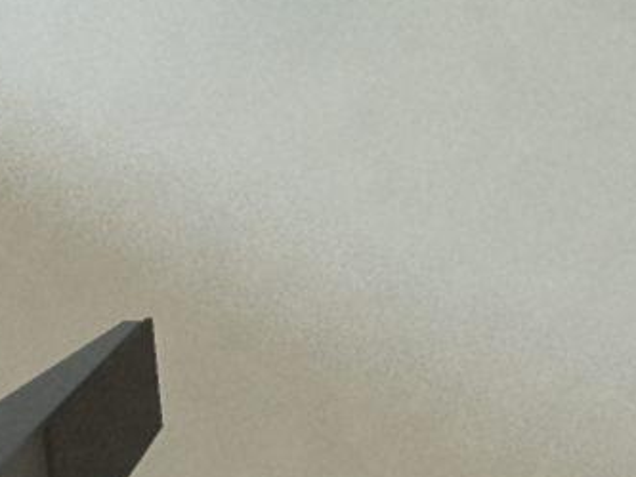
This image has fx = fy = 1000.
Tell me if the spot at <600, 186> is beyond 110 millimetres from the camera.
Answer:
Yep.
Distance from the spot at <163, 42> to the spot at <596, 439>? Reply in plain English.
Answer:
Roughly 175 millimetres in a straight line.
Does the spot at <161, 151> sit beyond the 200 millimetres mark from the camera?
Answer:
Yep.
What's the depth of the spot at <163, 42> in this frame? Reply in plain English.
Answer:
I'd estimate 295 millimetres.
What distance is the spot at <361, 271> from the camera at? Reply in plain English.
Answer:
Its depth is about 301 millimetres.
